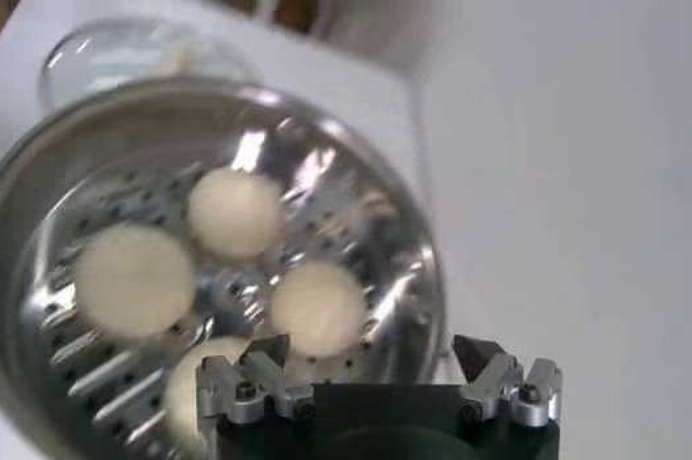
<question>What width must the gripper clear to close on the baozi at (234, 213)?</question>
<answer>7.2 cm</answer>
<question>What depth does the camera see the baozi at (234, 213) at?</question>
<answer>32.1 cm</answer>
